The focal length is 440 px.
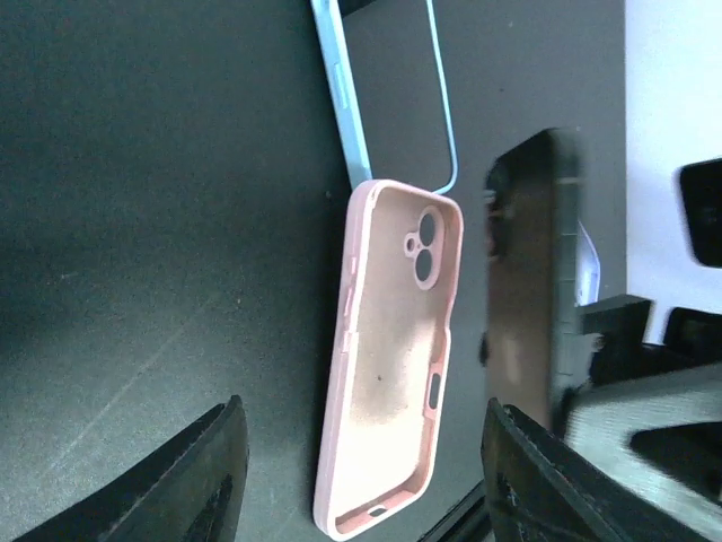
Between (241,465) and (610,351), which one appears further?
(610,351)

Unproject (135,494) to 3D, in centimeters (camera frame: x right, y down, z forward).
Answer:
(-3.0, 2.9, 5.8)

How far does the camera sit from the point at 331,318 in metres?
0.189

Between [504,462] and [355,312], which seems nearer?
[504,462]

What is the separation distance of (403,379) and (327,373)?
0.144ft

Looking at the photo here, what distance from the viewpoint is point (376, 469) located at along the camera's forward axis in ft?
0.673

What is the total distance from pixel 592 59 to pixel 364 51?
385mm

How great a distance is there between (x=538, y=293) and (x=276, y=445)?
4.35 inches

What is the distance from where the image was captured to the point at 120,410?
127 mm

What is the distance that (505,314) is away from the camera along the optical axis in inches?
6.14

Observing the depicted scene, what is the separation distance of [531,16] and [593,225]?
0.236m

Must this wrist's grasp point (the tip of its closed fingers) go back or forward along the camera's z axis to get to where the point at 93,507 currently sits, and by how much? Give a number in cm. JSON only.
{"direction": "back", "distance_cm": 4.1}

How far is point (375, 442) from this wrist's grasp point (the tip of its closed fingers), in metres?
0.115

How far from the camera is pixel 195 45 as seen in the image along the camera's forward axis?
5.54 inches

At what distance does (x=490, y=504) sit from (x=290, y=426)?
100 millimetres

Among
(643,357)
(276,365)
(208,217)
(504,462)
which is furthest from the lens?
(643,357)

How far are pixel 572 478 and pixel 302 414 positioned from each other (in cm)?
13.1

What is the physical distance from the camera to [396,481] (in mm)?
219

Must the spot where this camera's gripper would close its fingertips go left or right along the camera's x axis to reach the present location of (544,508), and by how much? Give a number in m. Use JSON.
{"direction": "right", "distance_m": 0.027}

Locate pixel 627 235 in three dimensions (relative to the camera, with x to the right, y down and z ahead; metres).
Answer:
(0.402, -0.059, 0.667)

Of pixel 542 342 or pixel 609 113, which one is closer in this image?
pixel 542 342

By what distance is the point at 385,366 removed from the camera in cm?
20.3

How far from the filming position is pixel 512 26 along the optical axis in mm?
317

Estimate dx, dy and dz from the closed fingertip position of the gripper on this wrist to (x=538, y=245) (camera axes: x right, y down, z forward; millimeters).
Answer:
(51, -41, 33)

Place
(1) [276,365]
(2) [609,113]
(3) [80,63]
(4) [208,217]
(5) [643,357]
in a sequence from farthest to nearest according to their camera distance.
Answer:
(2) [609,113], (5) [643,357], (1) [276,365], (4) [208,217], (3) [80,63]

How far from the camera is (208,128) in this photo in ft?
0.476

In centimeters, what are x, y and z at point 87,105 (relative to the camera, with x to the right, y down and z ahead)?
(-7.4, -4.6, 11.9)
